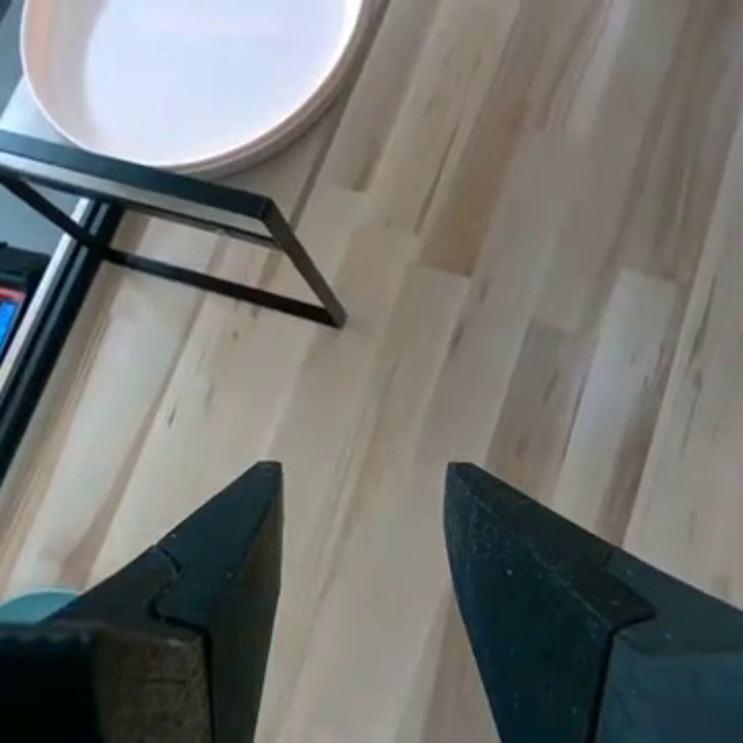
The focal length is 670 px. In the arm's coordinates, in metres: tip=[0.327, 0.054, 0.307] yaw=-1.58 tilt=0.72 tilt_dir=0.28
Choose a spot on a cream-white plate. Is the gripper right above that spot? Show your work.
Cream-white plate: pixel (180, 83)
Spot straight below the gripper: (458, 578)
Offset right in the picture ≈ -0.123 m
Offset up in the picture ≈ 0.253 m
Picture right, in the arm's axes = (cos(yaw), sin(yaw)) = (cos(-1.58), sin(-1.58)) = (-0.009, -1.000)
Picture up, in the arm's axes = (-sin(yaw), cos(yaw)) = (1.000, -0.009)
Move = offset right × picture right + offset up × picture up = -0.123 × (-0.009, -1.000) + 0.253 × (1.000, -0.009) = (0.254, 0.121) m
Target = tip + move = (0.327, 0.054) + (0.254, 0.121) = (0.581, 0.175) m
Distance to move = √(0.254² + 0.121²) = 0.281 m
Lined up (within 0.02 m)? 0.281 ≥ 0.02, so no
